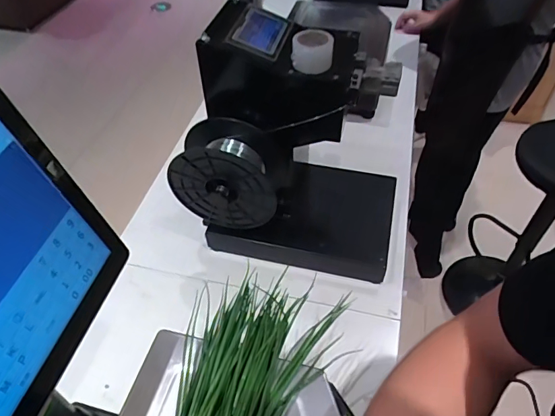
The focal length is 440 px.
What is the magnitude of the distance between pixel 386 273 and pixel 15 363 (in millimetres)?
671

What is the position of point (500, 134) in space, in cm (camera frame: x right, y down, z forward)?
(109.1, -35.8, 216.8)

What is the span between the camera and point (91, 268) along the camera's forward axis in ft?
1.503

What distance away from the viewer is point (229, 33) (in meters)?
0.657

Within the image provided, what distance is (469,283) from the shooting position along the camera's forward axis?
1695 mm

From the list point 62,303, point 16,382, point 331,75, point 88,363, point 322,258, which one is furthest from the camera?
point 322,258

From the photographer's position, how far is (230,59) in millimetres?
717

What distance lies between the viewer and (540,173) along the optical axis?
3.981ft

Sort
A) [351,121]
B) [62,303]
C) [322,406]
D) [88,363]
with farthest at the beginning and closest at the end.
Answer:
[351,121] > [88,363] > [322,406] > [62,303]

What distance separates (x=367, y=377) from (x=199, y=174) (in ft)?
1.445

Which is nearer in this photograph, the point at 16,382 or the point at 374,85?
the point at 16,382

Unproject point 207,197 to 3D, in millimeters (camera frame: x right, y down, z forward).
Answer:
(-126, -19, 792)

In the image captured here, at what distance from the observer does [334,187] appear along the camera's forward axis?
0.973m

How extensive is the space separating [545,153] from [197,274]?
1.007 metres

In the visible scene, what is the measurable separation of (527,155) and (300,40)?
0.885 metres

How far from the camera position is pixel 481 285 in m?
1.686

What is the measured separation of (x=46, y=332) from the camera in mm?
408

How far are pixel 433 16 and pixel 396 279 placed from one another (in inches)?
48.23

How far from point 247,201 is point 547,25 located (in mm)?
1025

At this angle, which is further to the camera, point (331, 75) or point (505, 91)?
point (505, 91)

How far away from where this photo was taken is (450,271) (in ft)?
5.918

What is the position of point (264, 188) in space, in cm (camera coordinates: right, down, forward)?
(-2.2, -3.3, 73.2)

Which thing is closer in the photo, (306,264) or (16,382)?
(16,382)
